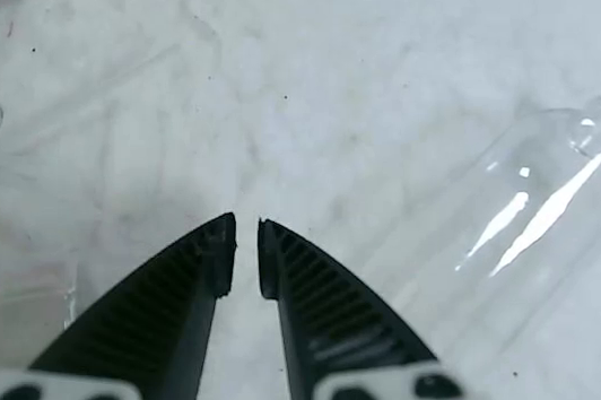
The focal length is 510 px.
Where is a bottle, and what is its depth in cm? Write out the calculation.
Pixel: (471, 266)
Edge pixels: (470, 169), (572, 270)
Apparent size = sqrt((572 - 470)^2 + (270 - 169)^2) = 144 px
True size ≈ 4.5 cm
Depth = focal length * true size / apparent size = 510 * 4.5 / 144 = 15.9 cm
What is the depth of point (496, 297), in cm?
15.9
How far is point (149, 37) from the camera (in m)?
0.171
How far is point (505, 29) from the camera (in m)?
0.194
